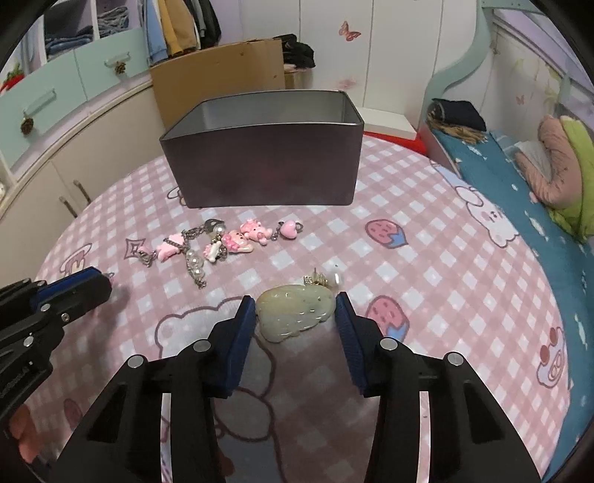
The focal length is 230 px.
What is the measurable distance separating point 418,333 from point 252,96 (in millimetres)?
238

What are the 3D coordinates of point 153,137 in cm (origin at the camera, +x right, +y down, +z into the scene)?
(-57.0, -45.3, 73.7)

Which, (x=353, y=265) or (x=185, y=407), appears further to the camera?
(x=353, y=265)

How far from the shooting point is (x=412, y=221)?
164 mm

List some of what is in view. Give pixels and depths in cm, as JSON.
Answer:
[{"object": "pale green pendant", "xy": [293, 310], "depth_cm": 11.9}]

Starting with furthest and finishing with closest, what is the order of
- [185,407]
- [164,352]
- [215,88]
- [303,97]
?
1. [215,88]
2. [303,97]
3. [164,352]
4. [185,407]

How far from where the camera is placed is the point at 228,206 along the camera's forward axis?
0.595 feet

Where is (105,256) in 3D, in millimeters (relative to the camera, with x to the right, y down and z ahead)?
(-168, 8, 156)

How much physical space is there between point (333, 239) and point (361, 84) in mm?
1396

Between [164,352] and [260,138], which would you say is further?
[260,138]

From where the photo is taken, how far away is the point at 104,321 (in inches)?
4.72

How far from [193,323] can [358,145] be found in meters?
0.152

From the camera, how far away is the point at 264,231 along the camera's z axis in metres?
0.156

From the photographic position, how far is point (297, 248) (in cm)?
15.3

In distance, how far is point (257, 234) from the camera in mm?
153

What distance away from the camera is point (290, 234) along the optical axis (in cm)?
15.4

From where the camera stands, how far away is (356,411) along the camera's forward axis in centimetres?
9.0

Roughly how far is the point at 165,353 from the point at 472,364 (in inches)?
7.31
